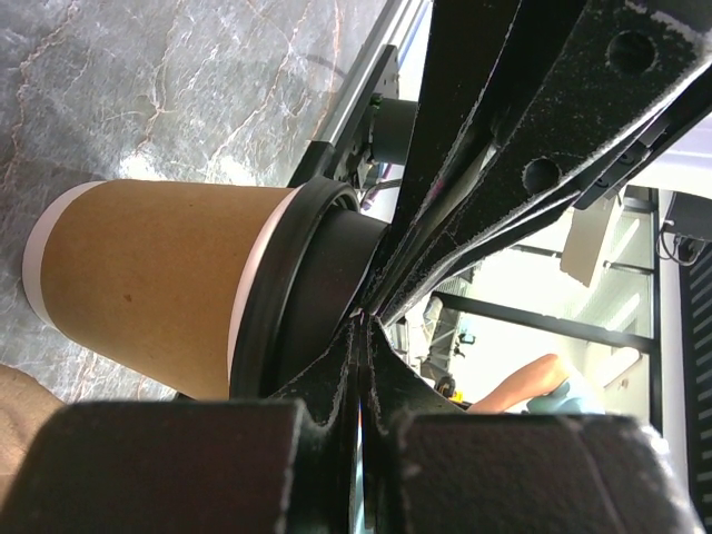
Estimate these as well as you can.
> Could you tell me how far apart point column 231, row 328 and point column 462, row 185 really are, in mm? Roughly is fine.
74
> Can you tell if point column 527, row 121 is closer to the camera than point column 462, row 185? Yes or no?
yes
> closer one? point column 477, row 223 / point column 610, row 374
point column 477, row 223
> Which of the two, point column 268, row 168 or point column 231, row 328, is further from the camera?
point column 268, row 168
